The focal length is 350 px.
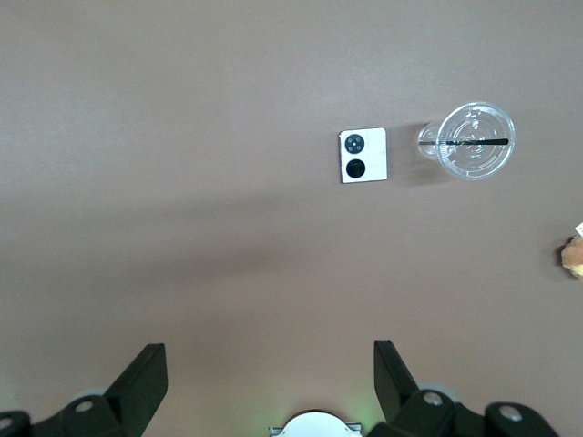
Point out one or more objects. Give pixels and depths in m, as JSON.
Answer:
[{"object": "lavender phone", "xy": [362, 155], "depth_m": 0.582}]

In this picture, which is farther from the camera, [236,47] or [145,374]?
[236,47]

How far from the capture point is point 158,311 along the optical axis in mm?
662

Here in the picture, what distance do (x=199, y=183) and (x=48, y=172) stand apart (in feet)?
0.870

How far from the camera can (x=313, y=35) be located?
1.784 feet

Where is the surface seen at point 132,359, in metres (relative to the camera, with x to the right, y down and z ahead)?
(-0.317, 0.274, 0.687)

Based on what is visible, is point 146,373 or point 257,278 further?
point 257,278

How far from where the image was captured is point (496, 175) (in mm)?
585

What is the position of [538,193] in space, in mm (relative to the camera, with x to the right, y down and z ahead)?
(414, -45, 590)

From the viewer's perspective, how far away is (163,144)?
0.590 meters

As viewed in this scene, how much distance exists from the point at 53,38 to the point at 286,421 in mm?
803

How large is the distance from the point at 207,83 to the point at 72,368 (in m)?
0.613

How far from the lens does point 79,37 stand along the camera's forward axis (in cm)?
55.5

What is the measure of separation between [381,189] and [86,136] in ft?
1.657

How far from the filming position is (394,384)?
0.116 meters

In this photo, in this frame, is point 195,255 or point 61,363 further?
point 61,363

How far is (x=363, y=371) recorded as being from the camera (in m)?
0.678

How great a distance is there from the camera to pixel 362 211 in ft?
1.990
